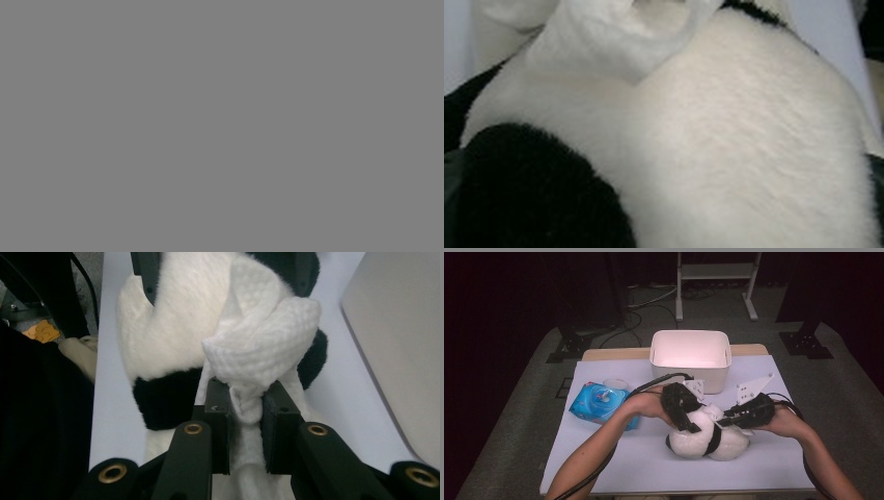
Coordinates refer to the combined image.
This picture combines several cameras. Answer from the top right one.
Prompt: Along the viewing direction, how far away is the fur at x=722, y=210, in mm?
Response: 86 mm

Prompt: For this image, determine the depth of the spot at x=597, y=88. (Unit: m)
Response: 0.092 m

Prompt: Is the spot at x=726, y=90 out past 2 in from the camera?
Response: Yep

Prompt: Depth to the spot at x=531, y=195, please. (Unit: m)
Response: 0.084 m

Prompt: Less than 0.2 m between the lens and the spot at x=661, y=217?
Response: Yep

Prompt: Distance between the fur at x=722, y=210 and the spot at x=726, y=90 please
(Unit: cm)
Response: 2.4 cm

